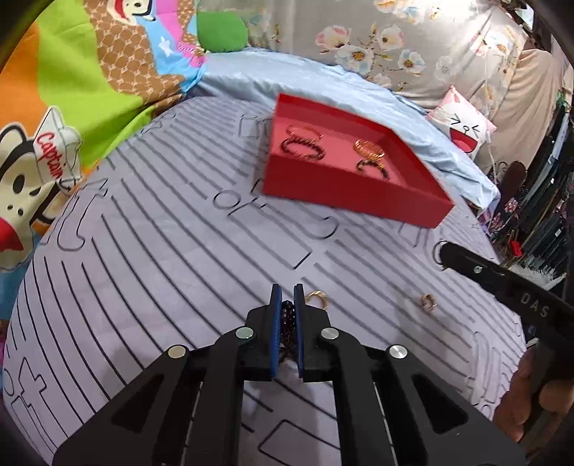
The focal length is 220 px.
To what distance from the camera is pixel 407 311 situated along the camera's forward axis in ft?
0.563

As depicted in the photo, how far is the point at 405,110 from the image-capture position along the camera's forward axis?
854 millimetres

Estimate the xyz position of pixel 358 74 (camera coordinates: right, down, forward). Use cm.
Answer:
(42.8, -94.3, 101.6)

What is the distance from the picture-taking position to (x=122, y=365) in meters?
0.090

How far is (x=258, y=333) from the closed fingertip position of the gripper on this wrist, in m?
0.054

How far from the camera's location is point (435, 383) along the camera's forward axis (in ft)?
0.149

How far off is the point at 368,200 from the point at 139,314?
0.762ft

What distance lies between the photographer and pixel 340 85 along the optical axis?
668 mm

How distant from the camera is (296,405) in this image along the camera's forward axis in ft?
0.348

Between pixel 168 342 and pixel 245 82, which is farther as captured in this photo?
pixel 245 82

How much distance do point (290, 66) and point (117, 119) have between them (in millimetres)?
762

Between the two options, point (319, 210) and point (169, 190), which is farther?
point (319, 210)

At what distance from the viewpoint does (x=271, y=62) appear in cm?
69.5

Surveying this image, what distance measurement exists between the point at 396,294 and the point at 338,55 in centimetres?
131.5

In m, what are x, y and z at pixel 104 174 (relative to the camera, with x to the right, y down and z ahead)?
(-0.208, -0.067, 0.180)

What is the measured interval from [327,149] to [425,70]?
1.244 m

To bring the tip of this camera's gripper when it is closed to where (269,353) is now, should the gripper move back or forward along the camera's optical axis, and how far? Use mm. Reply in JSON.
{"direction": "back", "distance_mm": 61}

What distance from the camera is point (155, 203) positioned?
177 mm

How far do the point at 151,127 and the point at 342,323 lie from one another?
355 millimetres

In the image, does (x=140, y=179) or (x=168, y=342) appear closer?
(x=168, y=342)

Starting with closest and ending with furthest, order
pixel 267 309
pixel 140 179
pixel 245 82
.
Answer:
pixel 267 309
pixel 140 179
pixel 245 82

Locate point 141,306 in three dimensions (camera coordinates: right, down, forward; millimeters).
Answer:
(-99, 50, 120)

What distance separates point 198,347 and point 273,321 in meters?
0.070

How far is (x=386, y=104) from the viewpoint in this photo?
72.5 centimetres

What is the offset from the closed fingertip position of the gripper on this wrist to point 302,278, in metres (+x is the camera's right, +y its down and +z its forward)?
(0.013, 0.001, 0.040)

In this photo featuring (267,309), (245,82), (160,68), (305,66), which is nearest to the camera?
(267,309)

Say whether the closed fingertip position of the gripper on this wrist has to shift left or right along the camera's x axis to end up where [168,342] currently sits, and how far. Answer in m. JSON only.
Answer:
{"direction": "left", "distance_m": 0.075}
